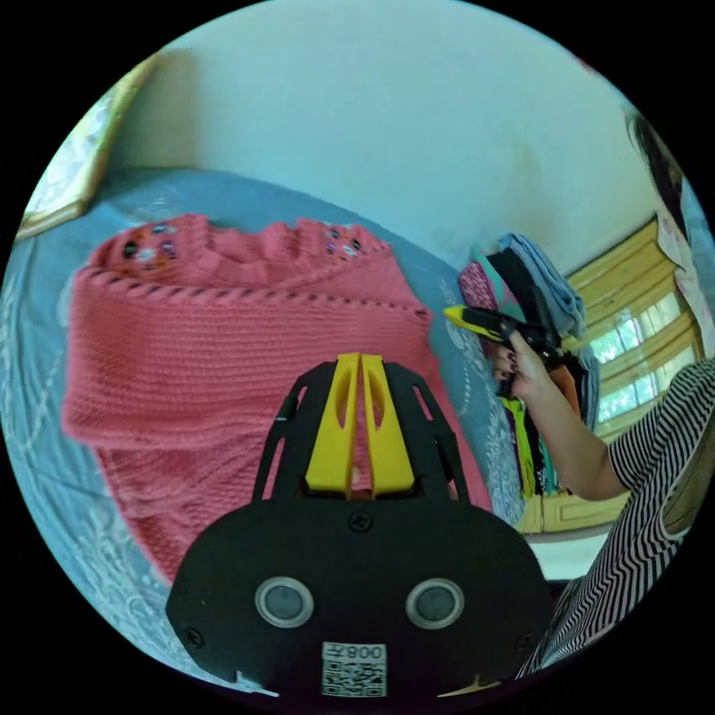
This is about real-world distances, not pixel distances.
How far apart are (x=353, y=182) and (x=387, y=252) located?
0.896ft

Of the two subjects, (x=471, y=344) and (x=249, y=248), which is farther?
(x=471, y=344)

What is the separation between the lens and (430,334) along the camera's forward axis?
57.7 cm

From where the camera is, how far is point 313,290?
0.345 metres

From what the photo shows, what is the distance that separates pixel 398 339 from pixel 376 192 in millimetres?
525

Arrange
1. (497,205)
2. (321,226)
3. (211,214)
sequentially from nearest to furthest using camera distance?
(211,214)
(321,226)
(497,205)

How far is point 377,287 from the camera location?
1.473ft

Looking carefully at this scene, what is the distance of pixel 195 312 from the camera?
208 mm

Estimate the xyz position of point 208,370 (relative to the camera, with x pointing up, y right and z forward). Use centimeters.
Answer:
(-0.8, -17.6, 20.6)

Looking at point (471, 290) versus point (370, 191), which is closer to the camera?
point (370, 191)

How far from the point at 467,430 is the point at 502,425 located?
304mm

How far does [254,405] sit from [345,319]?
0.634 ft

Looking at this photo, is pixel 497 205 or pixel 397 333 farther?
pixel 497 205

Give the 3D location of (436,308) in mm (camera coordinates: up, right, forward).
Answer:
(185, 262, 661)

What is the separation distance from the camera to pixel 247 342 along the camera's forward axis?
23.8cm

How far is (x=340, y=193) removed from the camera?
51.6 centimetres

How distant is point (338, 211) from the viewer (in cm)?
53.0

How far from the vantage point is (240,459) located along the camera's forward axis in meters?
0.199

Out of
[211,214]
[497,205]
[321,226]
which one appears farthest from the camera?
[497,205]

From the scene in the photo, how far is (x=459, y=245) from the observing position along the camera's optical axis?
831 mm

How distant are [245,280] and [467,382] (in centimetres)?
65.5

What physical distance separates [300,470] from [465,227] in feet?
3.390

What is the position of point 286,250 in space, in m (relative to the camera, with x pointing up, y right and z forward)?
(0.217, -0.140, 0.353)
